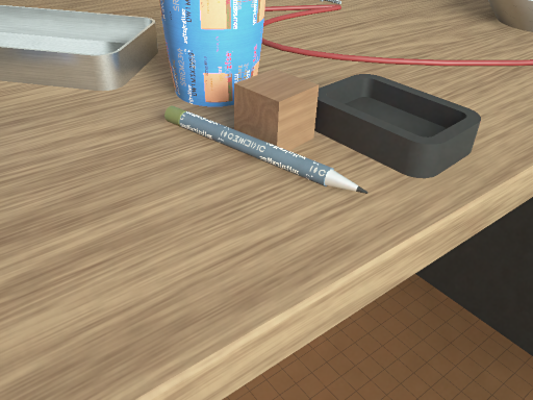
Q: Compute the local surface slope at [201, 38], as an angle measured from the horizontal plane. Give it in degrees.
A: 86
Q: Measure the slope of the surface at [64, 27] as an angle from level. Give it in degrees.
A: 90
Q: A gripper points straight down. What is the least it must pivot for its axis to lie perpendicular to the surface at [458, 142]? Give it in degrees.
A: 89
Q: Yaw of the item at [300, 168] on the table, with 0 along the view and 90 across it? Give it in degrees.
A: 55
